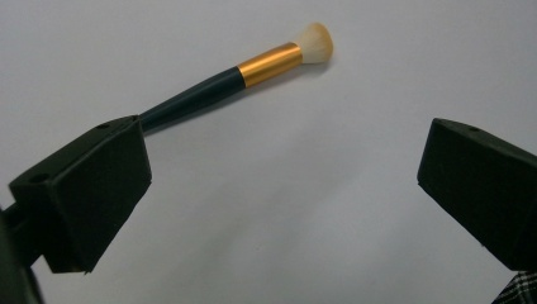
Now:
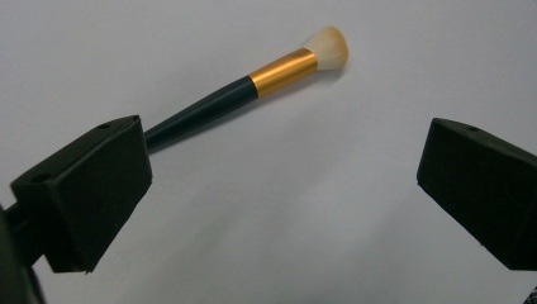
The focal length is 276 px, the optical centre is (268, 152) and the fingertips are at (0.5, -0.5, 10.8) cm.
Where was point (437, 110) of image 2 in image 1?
[424, 103]
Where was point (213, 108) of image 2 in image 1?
[201, 96]
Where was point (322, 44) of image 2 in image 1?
[307, 38]
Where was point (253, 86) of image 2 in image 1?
[241, 76]
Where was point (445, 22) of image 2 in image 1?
[431, 21]
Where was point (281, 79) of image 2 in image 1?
[267, 70]
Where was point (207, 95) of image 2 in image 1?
[196, 84]
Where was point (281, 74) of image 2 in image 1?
[267, 65]
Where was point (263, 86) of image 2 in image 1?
[249, 76]
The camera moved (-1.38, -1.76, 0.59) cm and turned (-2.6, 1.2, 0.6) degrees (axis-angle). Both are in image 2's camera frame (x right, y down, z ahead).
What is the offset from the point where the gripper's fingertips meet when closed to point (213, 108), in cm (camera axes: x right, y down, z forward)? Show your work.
Match in image 1: (201, 96)
Lens distortion: small
With the camera's turn undone = (201, 96) rotated by (2.6, -1.2, -0.6) degrees = (193, 83)
Disparity in y = 83 − 108 = -25 px
Pixels from centre = 83 − 152 = -69 px
Depth = (focal length × move down − pixels from centre × move ahead) ÷ disparity = (276 × (-1.76) − (-69) × 0.59) ÷ (-25) = (-485.76 − (-40.71)) ÷ (-25) = -445.05 ÷ (-25) = 17.8 cm
Right of the camera = (x − centre x) × depth ÷ focal length = (213 − 268) × 17.8 ÷ 276 = -3.5 cm
Down from the camera = (y − centre y) × depth ÷ focal length = (108 − 152) × 17.8 ÷ 276 = -2.8 cm
Offset = (right, down, depth) − fingertips = (-3.5, -2.8, 17.8) − (0.5, -0.5, 10.8) = (-4.0, -2.3, 7.0) cm
Between the fingers? no
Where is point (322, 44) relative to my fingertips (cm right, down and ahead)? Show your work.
Match in image 1: (307, 38)
Lens distortion: small
With the camera's turn undone = (307, 38) rotated by (2.6, -1.2, -0.6) degrees = (301, 23)
Disparity in x = 301 − 322 = -21 px
Pixels from centre = 301 − 268 = 33 px
Depth = (focal length × move right − pixels from centre × move ahead) ÷ disparity = (276 × (-1.38) − 33 × 0.59) ÷ (-21) = (-380.88 − 19.47) ÷ (-21) = -400.35 ÷ (-21) = 19.1 cm
Right of the camera = (x − centre x) × depth ÷ focal length = (322 − 268) × 19.1 ÷ 276 = 3.7 cm
Down from the camera = (y − centre y) × depth ÷ focal length = (44 − 152) × 19.1 ÷ 276 = -7.5 cm
Offset = (right, down, depth) − fingertips = (3.7, -7.5, 19.1) − (0.5, -0.5, 10.8) = (3.2, -7.0, 8.3) cm
Between the fingers? no
